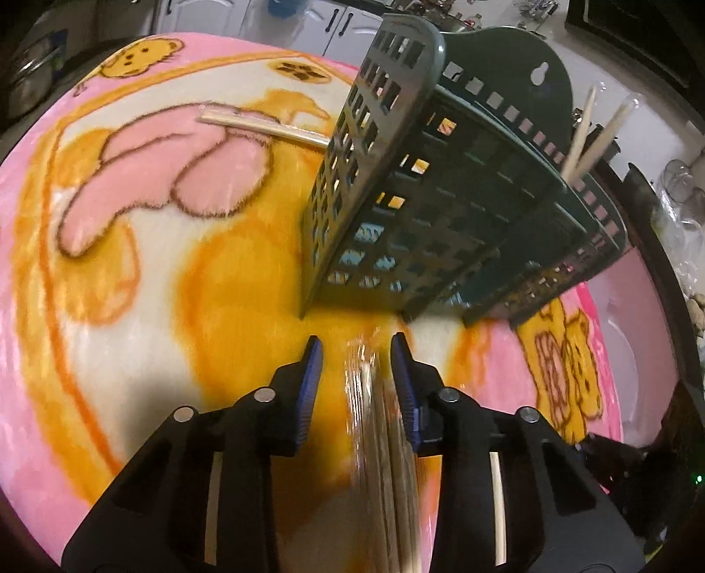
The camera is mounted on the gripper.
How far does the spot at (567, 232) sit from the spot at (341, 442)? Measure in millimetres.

Approximately 137mm.

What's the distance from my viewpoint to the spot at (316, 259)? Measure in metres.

Its depth is about 0.118m.

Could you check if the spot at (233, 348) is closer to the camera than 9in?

Yes.

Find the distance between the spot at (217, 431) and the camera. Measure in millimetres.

Somewhere near 61mm.

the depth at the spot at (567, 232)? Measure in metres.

Depth: 0.094m.

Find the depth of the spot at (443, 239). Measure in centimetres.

9.4cm, roughly.

